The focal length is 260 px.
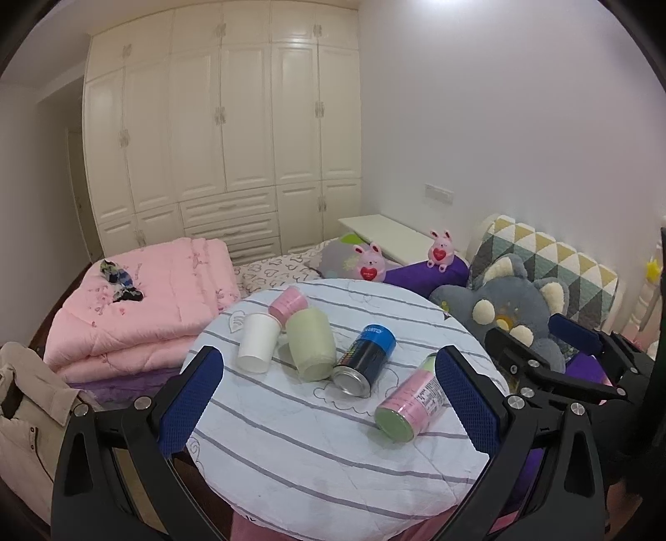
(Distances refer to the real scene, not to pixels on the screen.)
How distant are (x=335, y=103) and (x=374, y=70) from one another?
45.1 centimetres

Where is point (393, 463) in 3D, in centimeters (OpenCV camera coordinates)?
(8.3, 23.8, 25.0)

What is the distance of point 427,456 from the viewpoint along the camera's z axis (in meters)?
0.252

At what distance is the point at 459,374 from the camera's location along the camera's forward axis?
0.084m

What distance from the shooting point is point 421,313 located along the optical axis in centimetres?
52.7

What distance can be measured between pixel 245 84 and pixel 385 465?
2.174 meters

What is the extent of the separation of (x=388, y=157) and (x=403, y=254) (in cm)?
89.2

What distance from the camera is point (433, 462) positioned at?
9.50 inches

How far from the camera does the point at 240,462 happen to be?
25.2 centimetres

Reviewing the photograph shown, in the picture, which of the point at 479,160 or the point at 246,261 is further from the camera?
the point at 246,261

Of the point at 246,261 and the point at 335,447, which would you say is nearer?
the point at 335,447

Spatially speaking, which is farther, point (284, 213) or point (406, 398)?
point (284, 213)

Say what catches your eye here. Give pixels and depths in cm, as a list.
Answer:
- pale green cup (312, 351): 37.5 cm
- round table (316, 449): 27.8 cm
- folded pink quilt (141, 308): 79.2 cm
- pink cup (287, 304): 49.3 cm
- white cup (257, 347): 38.8 cm

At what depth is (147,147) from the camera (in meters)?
1.389

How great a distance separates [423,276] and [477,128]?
86.5 cm

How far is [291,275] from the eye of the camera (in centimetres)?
154.8

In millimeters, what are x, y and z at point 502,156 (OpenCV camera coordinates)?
(843, -567, 934)

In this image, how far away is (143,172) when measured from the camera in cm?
145.6
